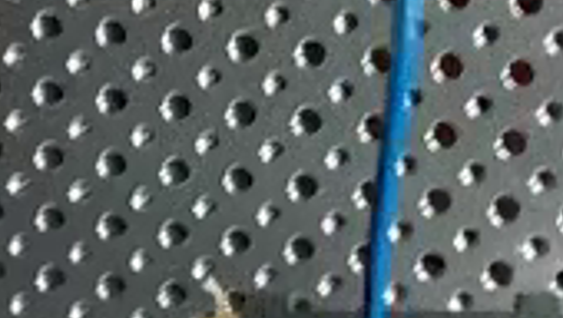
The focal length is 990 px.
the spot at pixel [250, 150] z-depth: 30.1 cm
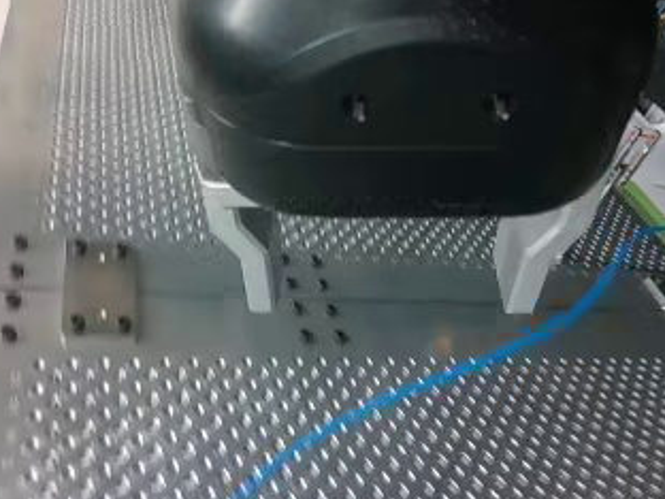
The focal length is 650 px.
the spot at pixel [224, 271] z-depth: 55.1 cm
